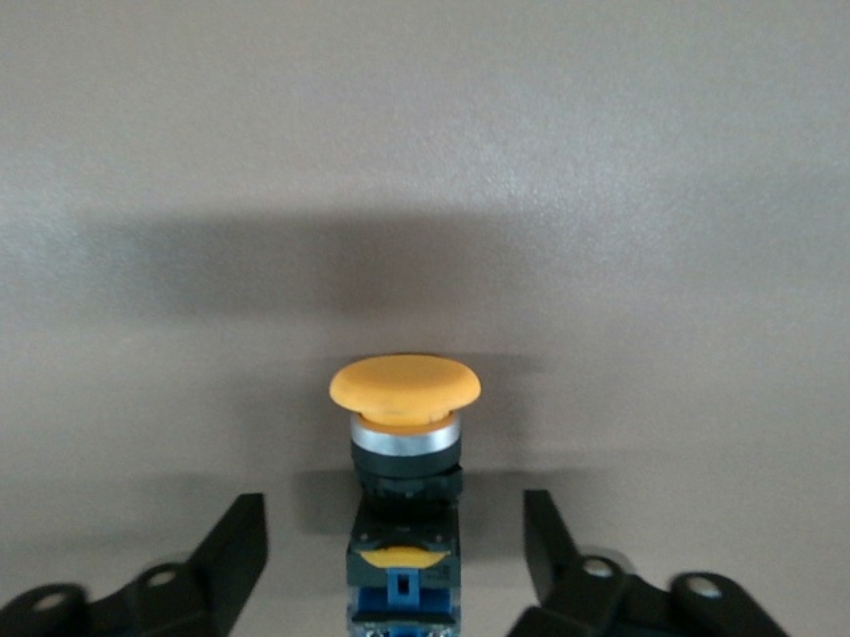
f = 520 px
fingertips to the button seen at (405, 385), full move in tool frame pls
Reply in plain English.
Roughly 0.5 centimeters right, 4.7 centimeters up and 3.0 centimeters back.
